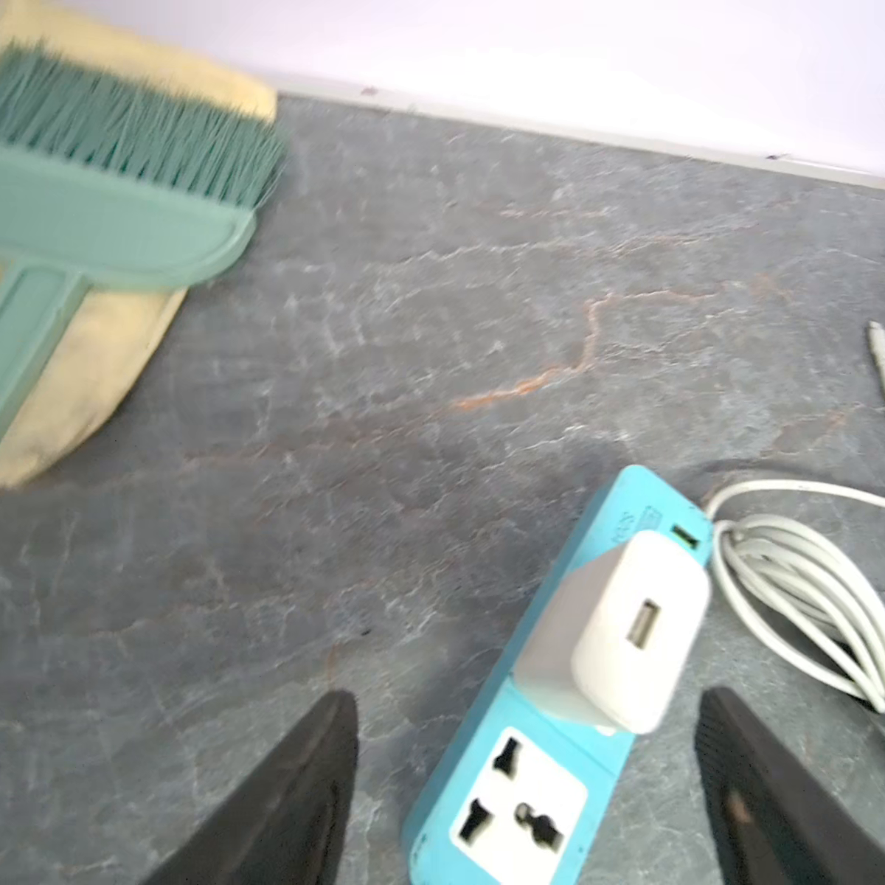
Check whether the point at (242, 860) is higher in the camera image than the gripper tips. No.
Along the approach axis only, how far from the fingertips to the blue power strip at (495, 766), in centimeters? Around 3.6 centimeters forward.
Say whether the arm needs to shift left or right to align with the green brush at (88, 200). Looks like left.
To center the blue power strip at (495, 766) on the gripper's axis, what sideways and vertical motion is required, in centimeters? It's 0.7 centimeters left and 7.4 centimeters down.
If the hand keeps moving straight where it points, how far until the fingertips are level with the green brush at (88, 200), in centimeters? Still 16.9 centimeters.
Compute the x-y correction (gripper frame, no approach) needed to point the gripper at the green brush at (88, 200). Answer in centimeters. It's 18.2 centimeters left and 7.7 centimeters up.
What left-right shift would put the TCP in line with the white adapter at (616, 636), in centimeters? 2.6 centimeters right, more or less.
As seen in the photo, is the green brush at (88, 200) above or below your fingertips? In the photo, the green brush at (88, 200) is above the fingertips.
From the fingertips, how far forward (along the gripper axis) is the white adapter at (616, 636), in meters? Roughly 0.029 meters.
